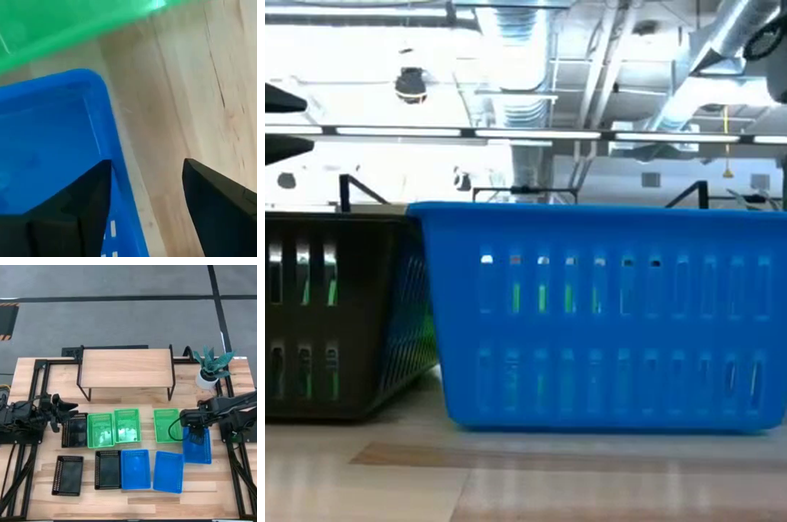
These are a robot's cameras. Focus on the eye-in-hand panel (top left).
Question: What is the remaining forward travel for the fingers to reach the blue basket located at <3, 151>, in inches? Answer in JSON.
Answer: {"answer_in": 1.1}

Question: Is the green basket located at <3, 35> less than 8 in from the gripper's fingertips? Answer in JSON.
Answer: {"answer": true}

Question: I need to center on the blue basket located at <3, 151>. Shift left or right? Answer in JSON.
Answer: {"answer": "left"}

